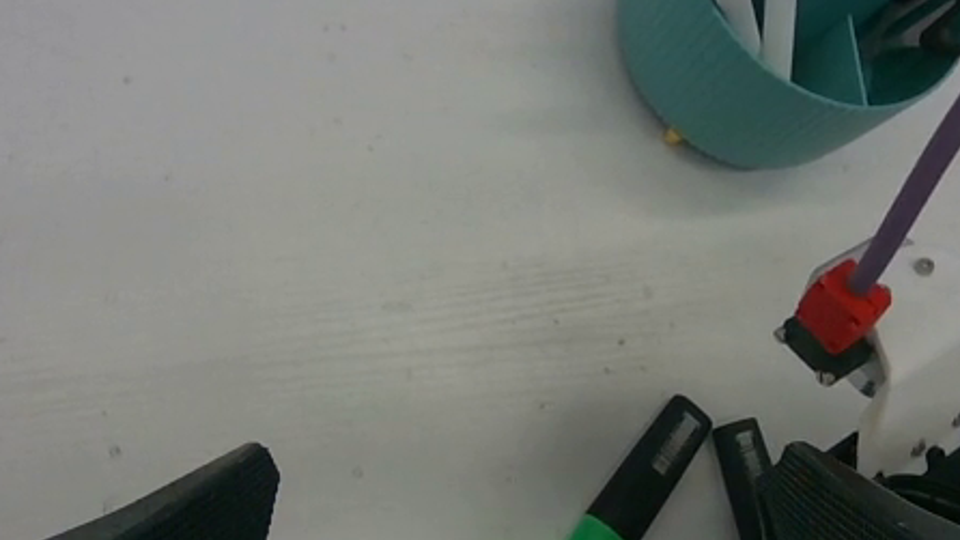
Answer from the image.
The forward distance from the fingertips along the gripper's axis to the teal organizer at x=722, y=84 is 24.2 cm.
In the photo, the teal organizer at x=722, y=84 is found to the right of the gripper.
